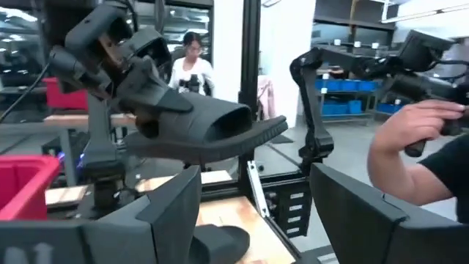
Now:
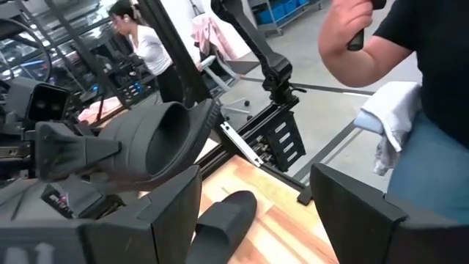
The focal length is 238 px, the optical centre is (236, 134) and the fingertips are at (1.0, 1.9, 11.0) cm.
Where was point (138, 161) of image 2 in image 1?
[200, 127]
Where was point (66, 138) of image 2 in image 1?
[156, 79]
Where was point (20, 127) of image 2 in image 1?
[131, 52]
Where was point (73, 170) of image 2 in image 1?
[142, 104]
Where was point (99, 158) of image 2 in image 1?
[169, 107]
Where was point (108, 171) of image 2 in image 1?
[162, 126]
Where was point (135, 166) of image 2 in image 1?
[195, 130]
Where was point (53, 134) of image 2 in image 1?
[150, 71]
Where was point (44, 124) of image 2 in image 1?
[149, 60]
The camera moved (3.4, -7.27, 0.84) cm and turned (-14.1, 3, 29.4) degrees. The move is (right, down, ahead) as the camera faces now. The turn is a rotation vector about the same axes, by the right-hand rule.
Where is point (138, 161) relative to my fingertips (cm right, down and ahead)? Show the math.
In image 1: (200, 127)
Lens distortion: small
With the camera's turn undone = (200, 127) rotated by (14.1, -3, -29.4) degrees = (173, 92)
Parallax in y = 92 - 161 = -69 px
Pixels from centre = 92 - 134 = -42 px
Depth = (focal length × move down - pixels from centre × move ahead) / parallax = (238 × (-7.27) - (-42) × 0.84) / (-69) = (-1730.26 - (-35.28)) / (-69) = -1694.98 / (-69) = 24.6 cm
Right of the camera = (x - centre x) × depth / focal length = (138 - 236) × 24.6 / 238 = -10.1 cm
Down from the camera = (y - centre y) × depth / focal length = (161 - 134) × 24.6 / 238 = 2.8 cm
Offset = (right, down, depth) - fingertips = (-10.1, 2.8, 24.6) - (1.0, 1.9, 11.0) = (-11.1, 0.9, 13.6) cm
Would closing now pinch that exact spot? no
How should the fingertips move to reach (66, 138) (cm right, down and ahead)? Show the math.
In image 1: (156, 79)
Lens distortion: small
With the camera's turn undone = (156, 79) rotated by (14.1, -3, -29.4) degrees = (102, 69)
Parallax in y = 69 - 138 = -69 px
Pixels from centre = 69 - 134 = -65 px
Depth = (focal length × move down - pixels from centre × move ahead) / parallax = (238 × (-7.27) - (-65) × 0.84) / (-69) = (-1730.26 - (-54.6)) / (-69) = -1675.66 / (-69) = 24.3 cm
Right of the camera ≈ -17.6 cm
Down from the camera ≈ 0.4 cm
Offset = (right, down, depth) - fingertips = (-17.6, 0.4, 24.3) - (1.0, 1.9, 11.0) = (-18.6, -1.5, 13.3) cm
Would closing now pinch that exact spot? no
